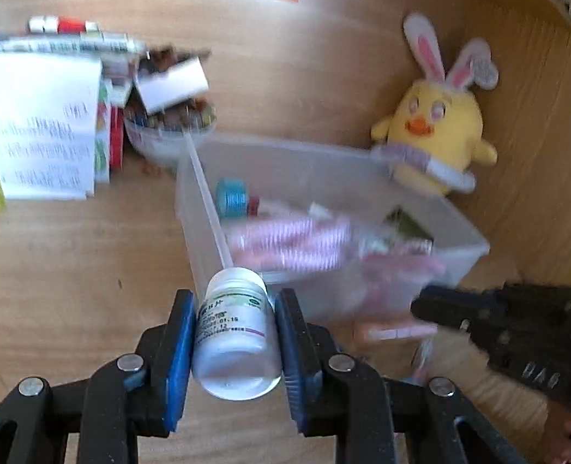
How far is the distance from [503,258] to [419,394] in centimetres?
46.4

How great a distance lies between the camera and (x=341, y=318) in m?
0.250

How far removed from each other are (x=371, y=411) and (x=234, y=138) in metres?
0.260

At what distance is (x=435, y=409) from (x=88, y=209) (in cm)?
30.2

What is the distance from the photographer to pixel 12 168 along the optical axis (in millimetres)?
226

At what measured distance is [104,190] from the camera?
0.296m

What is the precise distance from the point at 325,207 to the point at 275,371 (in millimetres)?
295

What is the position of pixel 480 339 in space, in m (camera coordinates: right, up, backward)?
(0.105, -0.057, -0.151)

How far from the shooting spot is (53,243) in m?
0.225

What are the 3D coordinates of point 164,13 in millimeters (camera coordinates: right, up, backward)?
(-130, 251, -309)

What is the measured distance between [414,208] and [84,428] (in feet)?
1.216

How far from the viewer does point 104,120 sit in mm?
268

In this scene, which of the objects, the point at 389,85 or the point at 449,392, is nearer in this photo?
the point at 449,392

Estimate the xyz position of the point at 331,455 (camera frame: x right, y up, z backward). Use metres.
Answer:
(0.033, -0.136, -0.173)

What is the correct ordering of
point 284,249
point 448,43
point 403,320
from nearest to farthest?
1. point 284,249
2. point 403,320
3. point 448,43

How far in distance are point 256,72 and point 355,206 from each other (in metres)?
0.212

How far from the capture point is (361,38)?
422 mm

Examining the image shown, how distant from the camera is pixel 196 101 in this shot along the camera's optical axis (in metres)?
0.364

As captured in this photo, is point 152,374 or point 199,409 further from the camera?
point 199,409

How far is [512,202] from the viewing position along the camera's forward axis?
0.429 m

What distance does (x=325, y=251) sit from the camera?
0.169m

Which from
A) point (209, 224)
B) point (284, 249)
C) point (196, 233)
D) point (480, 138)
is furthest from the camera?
point (480, 138)

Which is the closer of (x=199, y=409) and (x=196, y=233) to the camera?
(x=199, y=409)
